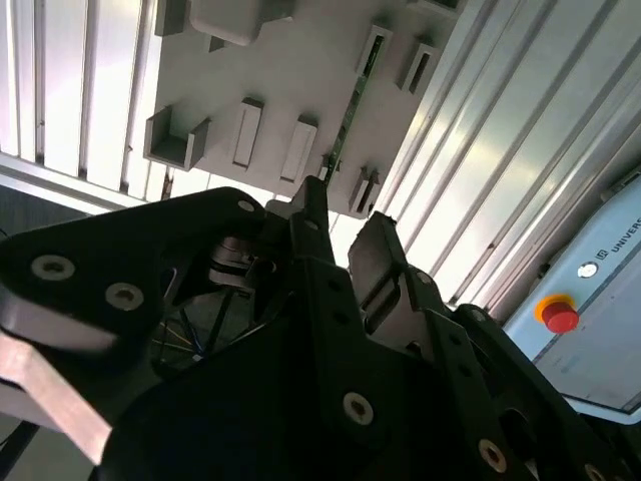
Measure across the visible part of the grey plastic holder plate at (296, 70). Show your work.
True size ≈ 20.5 cm
Edges: (163, 41), (412, 118)
Size in pixels = √((412 − 163)² + (118 − 41)²) = 261 px
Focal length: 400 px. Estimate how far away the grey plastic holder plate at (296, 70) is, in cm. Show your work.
Depth = focal length × true size ÷ size in pixels = 400 × 20.5 ÷ 261 = 31.4 cm
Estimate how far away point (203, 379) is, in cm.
6.4
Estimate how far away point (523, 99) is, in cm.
32.1
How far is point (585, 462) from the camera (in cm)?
7.9
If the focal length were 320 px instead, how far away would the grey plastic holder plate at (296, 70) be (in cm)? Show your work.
Depth = focal length × true size ÷ size in pixels = 320 × 20.5 ÷ 261 = 25.1 cm
